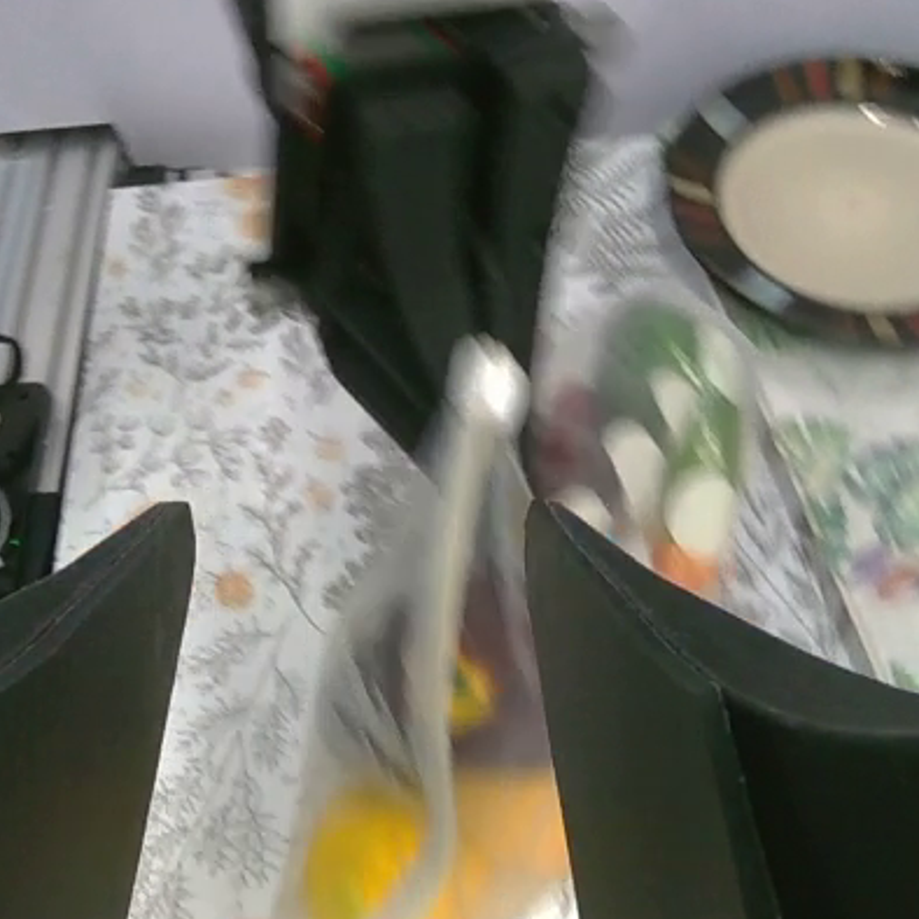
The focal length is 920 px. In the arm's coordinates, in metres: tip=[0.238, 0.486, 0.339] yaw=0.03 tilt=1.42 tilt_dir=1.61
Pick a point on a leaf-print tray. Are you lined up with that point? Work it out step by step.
Leaf-print tray: at (880, 439)
Spot straight below the gripper: (432, 807)
Gap right in the picture ≈ 0.242 m
Gap up in the picture ≈ 0.172 m
Picture right, in the arm's axes = (cos(yaw), sin(yaw)) = (cos(0.03), sin(0.03)) = (1.000, 0.030)
Picture up, in the arm's axes = (-sin(yaw), cos(yaw)) = (-0.030, 1.000)
Move = gap right × picture right + gap up × picture up = 0.242 × (1.000, 0.030) + 0.172 × (-0.030, 1.000) = (0.237, 0.179) m
Goal = tip + move = (0.238, 0.486) + (0.237, 0.179) = (0.475, 0.665) m
Distance to move = √(0.237² + 0.179²) = 0.297 m
Lined up (within 0.02 m)? 0.297 ≥ 0.02, so no
